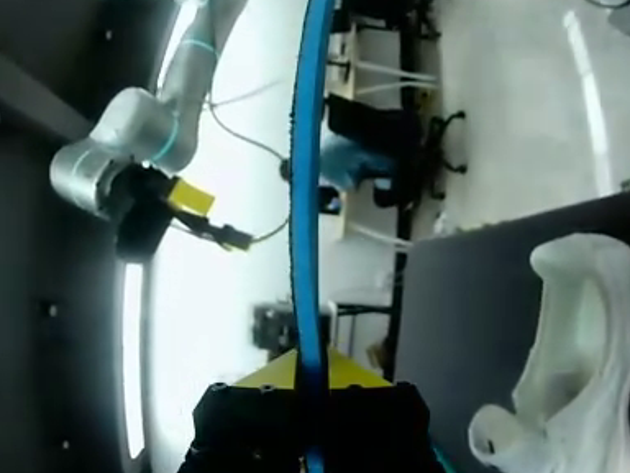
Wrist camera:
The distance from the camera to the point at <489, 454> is 6.2 inches.
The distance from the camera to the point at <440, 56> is 97.9 inches.
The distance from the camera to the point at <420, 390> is 25.8 inches.
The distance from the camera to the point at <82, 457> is 99.1 inches.
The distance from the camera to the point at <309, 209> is 3.4 inches.
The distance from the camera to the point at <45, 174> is 91.0 inches.
